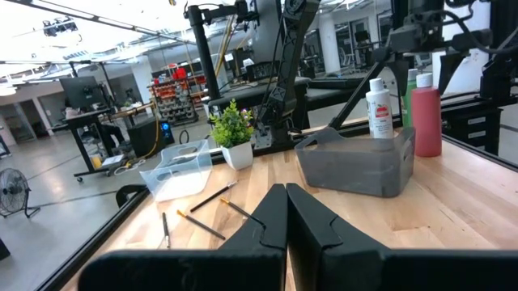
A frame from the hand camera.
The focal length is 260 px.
do i go right to grab the grey bin at pixel <364, 166>? yes
Robot self-check: advance 20 centimetres in gripper direction; still short of the grey bin at pixel <364, 166>? yes
